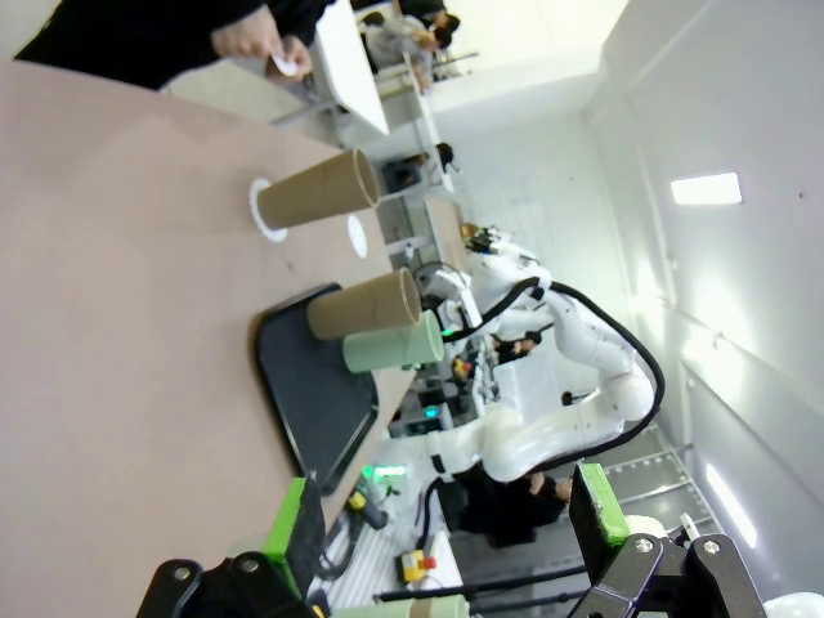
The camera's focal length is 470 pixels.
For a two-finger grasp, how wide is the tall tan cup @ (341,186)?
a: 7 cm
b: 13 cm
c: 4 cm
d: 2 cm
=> a
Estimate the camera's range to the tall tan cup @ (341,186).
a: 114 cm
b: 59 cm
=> b
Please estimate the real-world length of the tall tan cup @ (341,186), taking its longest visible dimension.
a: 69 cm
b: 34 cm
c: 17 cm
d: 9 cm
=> c
